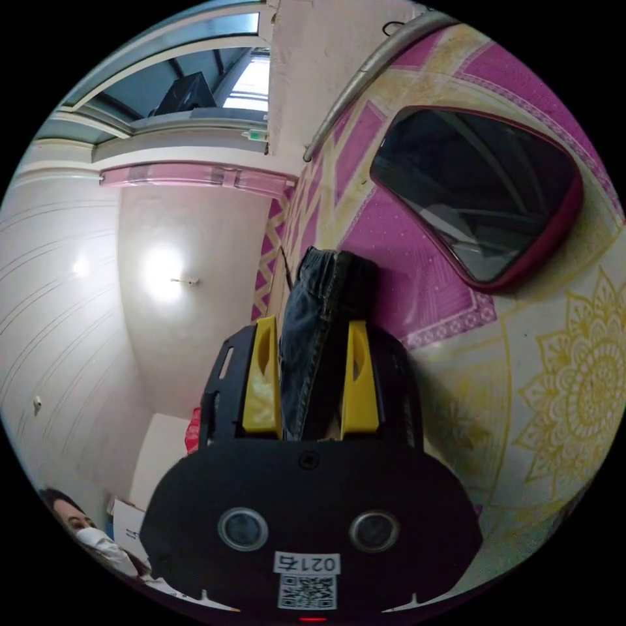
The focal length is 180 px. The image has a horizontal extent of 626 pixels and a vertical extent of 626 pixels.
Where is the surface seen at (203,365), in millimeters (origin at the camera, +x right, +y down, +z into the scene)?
(-1702, 736, 2437)

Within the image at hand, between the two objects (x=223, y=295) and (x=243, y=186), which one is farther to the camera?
(x=223, y=295)

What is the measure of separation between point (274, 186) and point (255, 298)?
1270 mm

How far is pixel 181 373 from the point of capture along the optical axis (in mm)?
2412

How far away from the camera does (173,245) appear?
5.287 ft

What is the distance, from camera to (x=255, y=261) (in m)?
1.949

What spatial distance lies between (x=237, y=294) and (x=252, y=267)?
0.379m

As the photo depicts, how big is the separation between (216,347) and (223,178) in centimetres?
207.3

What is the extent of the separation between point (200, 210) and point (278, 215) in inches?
33.77

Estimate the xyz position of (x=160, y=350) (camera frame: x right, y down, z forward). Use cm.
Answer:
(-230.6, 50.0, 214.4)

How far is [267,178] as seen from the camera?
128.8 cm

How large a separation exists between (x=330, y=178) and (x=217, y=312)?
2170mm

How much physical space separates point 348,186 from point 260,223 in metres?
1.809

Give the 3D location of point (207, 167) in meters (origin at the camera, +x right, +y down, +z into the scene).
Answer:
(-0.937, -1.299, 1.118)

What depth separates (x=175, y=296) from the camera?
1.880 meters

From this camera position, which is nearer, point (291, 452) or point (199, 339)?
point (291, 452)

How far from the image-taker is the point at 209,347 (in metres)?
2.328

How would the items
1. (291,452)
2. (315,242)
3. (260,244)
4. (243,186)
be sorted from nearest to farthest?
(291,452) < (315,242) < (243,186) < (260,244)

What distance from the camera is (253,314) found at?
2.244m

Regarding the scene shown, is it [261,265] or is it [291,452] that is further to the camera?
[261,265]

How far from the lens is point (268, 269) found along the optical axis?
201.6cm

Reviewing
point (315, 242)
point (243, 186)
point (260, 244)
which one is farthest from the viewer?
point (260, 244)

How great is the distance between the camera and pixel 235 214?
1.657m
